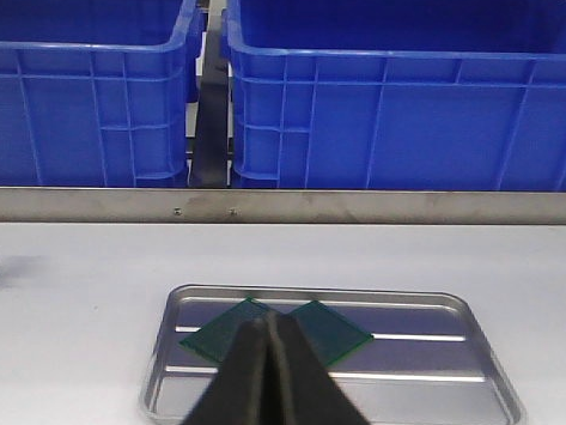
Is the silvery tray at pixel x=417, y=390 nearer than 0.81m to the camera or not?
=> Yes
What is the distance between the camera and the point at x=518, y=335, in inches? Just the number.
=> 18.0
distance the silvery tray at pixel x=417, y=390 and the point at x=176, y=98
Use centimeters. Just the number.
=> 34.1
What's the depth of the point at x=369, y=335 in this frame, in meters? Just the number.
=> 0.443
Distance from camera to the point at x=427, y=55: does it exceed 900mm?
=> No
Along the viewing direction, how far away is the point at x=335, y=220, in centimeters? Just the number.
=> 62.3
